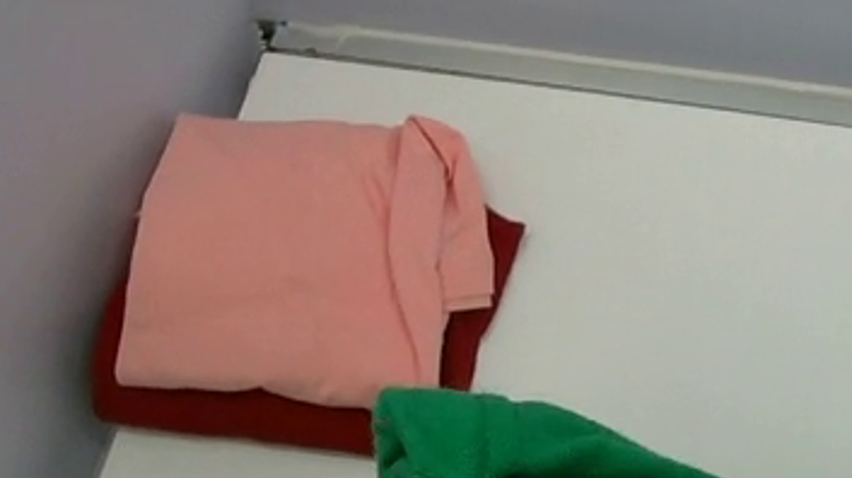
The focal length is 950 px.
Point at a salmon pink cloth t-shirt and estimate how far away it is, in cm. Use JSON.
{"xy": [307, 254], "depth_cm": 61.3}
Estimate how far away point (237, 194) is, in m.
0.627
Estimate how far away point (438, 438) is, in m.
0.144
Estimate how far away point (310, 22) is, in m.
0.776
